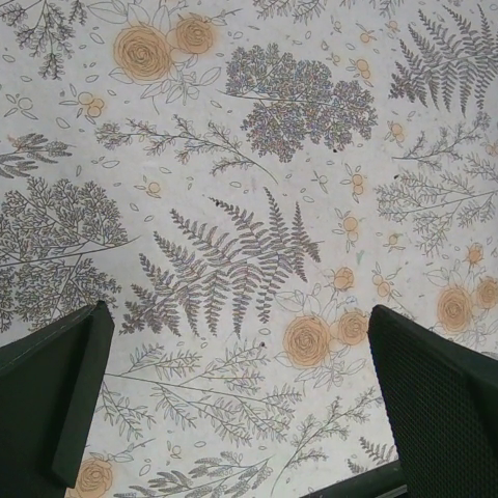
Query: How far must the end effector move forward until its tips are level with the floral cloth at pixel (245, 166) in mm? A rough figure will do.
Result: 177
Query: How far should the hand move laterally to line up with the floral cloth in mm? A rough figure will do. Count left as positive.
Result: -4
